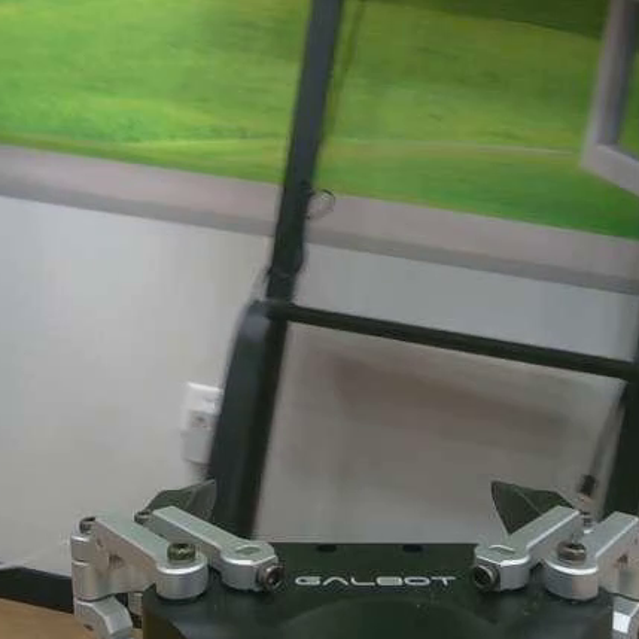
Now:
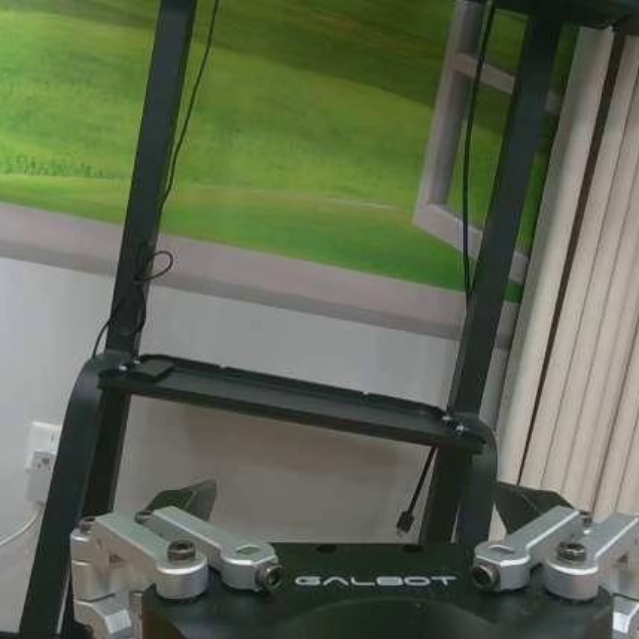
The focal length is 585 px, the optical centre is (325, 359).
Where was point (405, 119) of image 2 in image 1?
[571, 56]
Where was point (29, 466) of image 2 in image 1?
[184, 426]
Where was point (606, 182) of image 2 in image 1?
out of view
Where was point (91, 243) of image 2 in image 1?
[245, 204]
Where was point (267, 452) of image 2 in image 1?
[423, 418]
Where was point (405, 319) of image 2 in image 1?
[575, 272]
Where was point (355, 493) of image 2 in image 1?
[520, 467]
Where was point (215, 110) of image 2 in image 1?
[368, 64]
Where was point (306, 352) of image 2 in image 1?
[464, 310]
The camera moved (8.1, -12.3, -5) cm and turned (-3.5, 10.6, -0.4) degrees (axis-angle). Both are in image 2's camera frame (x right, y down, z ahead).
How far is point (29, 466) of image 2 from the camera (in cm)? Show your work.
Same point in image 1: (184, 426)
Lens distortion: small
Corrected for the turn = (184, 426) rotated by (3.5, -10.6, 0.4) degrees = (63, 392)
Parallax in y = 392 - 466 = -74 px
Pixels from centre = 392 - 359 = 33 px
Depth = (focal length * move down - pixels from centre * move ahead) / parallax = (585 * (-12.3) - 33 * (-5)) / (-74) = (-7195.5 - (-165)) / (-74) = -7030.5 / (-74) = 95.0 cm
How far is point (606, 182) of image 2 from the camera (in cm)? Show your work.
Same point in image 1: out of view, so can't triangulate
Depth ~ 87.3 cm
